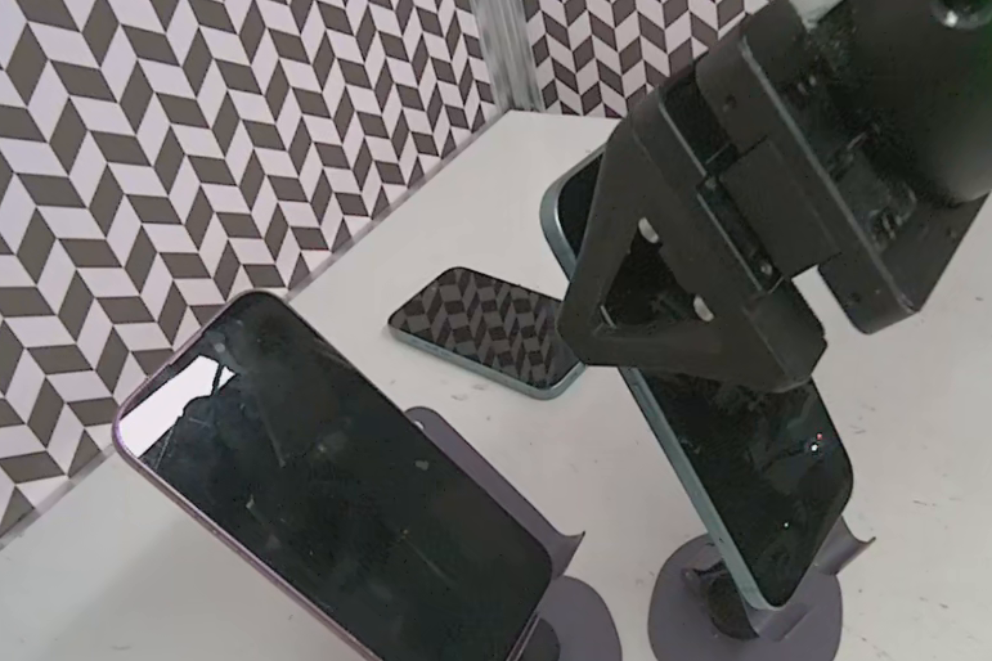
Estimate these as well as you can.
Input: Does the purple phone have a width above 5 in? Return a boolean.
Output: False
Input: Seen from the wrist camera, is moving the grey phone stand at x=730, y=647 toward the purple phone a move to the right or to the left?
Output: Left.
Input: Direction in the image for moving the purple phone to the grey phone stand at x=730, y=647? Answer up or down.
Output: Down.
